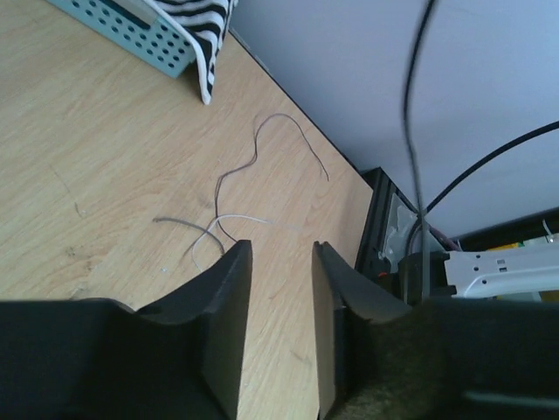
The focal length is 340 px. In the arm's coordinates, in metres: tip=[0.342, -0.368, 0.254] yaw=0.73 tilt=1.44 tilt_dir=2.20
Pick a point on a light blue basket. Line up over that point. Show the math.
Light blue basket: pixel (154, 43)
Spot straight below the gripper: (110, 332)
Gap right in the picture ~ -0.042 m, ignoring height (the point only appears right of the landing spot because of the viewpoint)
Gap up in the picture ~ 0.330 m
Picture right, in the arm's axes = (cos(yaw), sin(yaw)) = (cos(0.73), sin(0.73)) = (0.745, 0.667)
Picture up, in the arm's axes = (-sin(yaw), cos(yaw)) = (-0.667, 0.745)
Move = gap right * picture right + gap up * picture up = -0.042 * (0.745, 0.667) + 0.330 * (-0.667, 0.745) = (-0.251, 0.218) m
New position = tip + move = (0.342, -0.368) + (-0.251, 0.218) = (0.091, -0.150) m
Length of the move = sqrt((-0.251)**2 + 0.218**2) = 0.332 m
Lined up before moving (within 0.02 m)? 0.332 >= 0.02, so no
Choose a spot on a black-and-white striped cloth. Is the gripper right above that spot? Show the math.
Black-and-white striped cloth: pixel (203, 21)
Spot straight below the gripper: (110, 332)
Gap right in the picture ~ -0.002 m
Gap up in the picture ~ 0.361 m
Picture right, in the arm's axes = (cos(yaw), sin(yaw)) = (cos(0.73), sin(0.73)) = (0.745, 0.667)
Picture up, in the arm's axes = (-sin(yaw), cos(yaw)) = (-0.667, 0.745)
Move = gap right * picture right + gap up * picture up = -0.002 * (0.745, 0.667) + 0.361 * (-0.667, 0.745) = (-0.242, 0.268) m
New position = tip + move = (0.342, -0.368) + (-0.242, 0.268) = (0.100, -0.100) m
Length of the move = sqrt((-0.242)**2 + 0.268**2) = 0.361 m
Lined up (within 0.02 m)? 0.361 >= 0.02, so no
